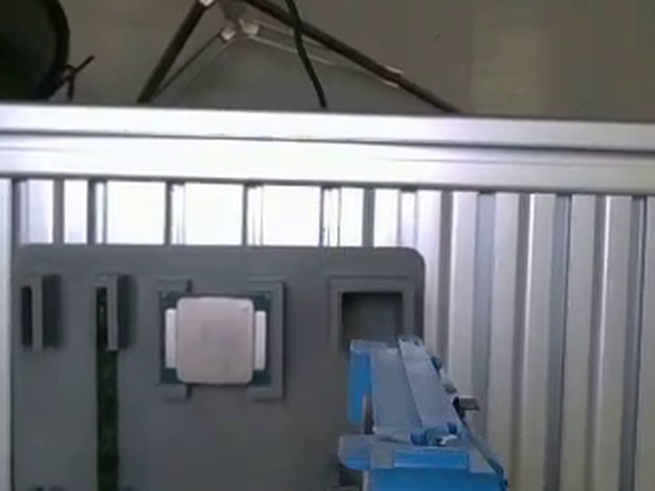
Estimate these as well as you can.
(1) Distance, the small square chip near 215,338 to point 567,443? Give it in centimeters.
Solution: 19.0
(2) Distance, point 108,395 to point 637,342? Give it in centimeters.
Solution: 27.3
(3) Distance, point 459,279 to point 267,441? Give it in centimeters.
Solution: 12.8
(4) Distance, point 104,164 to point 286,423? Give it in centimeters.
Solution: 15.8
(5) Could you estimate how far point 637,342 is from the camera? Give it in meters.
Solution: 0.416
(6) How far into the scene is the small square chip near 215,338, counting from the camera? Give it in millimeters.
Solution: 388
